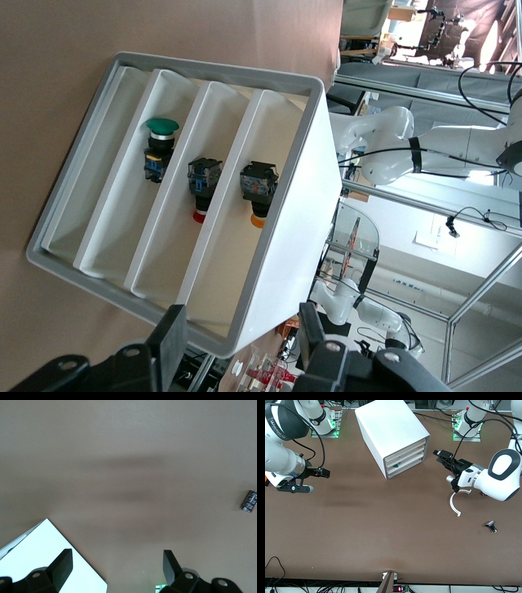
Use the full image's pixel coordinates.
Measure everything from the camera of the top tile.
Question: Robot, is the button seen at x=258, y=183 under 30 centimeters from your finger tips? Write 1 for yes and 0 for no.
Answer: 1

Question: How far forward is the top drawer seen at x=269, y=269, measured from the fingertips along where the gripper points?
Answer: Roughly 148 millimeters

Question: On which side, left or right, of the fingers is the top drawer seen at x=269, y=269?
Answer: Right

